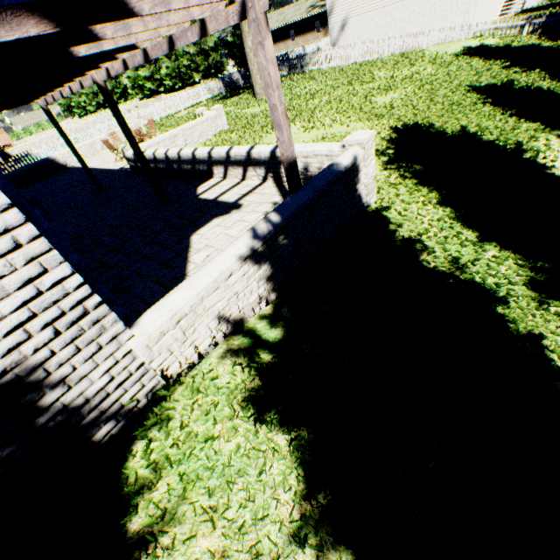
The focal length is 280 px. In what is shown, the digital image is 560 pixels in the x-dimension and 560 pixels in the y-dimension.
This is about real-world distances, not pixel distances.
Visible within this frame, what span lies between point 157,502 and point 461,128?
11297mm

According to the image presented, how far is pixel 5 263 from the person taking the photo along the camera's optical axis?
1.91m

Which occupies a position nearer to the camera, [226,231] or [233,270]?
[233,270]

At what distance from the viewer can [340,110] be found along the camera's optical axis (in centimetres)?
1178

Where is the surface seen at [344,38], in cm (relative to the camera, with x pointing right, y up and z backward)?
(510, 1913, -2222)

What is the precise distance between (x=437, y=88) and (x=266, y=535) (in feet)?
49.6

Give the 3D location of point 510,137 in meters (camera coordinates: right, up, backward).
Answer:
(6.42, 3.96, -7.80)

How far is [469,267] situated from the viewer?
4.52 m

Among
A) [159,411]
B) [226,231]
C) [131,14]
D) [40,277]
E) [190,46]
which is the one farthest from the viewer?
[190,46]

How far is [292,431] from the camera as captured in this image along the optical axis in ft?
9.20

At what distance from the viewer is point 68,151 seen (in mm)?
17469

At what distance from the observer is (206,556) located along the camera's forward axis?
7.10ft

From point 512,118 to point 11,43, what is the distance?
38.4 feet

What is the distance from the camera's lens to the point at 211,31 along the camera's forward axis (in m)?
3.62

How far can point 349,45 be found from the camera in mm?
21031

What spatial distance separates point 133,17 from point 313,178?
2.83m

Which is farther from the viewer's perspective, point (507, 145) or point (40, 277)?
point (507, 145)

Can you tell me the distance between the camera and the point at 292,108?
557 inches

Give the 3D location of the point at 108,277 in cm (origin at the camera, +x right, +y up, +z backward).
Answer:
(-336, 4, -548)

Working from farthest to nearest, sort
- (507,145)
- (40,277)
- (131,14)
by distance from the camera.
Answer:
(507,145) → (131,14) → (40,277)

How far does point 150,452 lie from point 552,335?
473cm

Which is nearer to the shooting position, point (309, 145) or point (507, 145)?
point (309, 145)

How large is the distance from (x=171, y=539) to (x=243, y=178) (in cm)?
728
